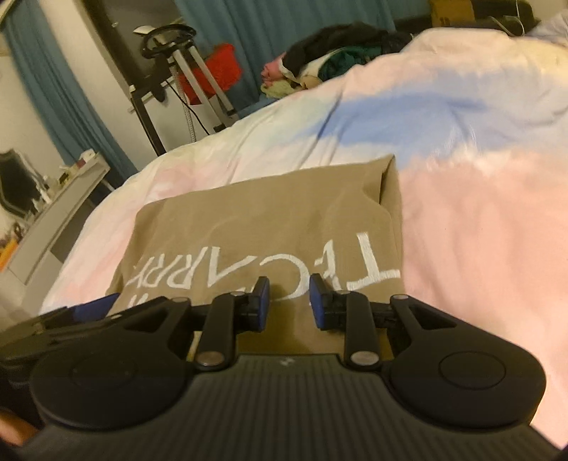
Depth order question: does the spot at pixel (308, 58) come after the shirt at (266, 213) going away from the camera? yes
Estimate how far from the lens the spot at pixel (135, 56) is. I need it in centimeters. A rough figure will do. roughly 137 cm
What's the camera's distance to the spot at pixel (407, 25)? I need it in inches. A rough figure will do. roughly 45 in
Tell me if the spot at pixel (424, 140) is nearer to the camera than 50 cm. yes
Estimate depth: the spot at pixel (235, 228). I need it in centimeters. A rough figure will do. roughly 22 cm
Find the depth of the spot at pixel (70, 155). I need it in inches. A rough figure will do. roughly 58 in
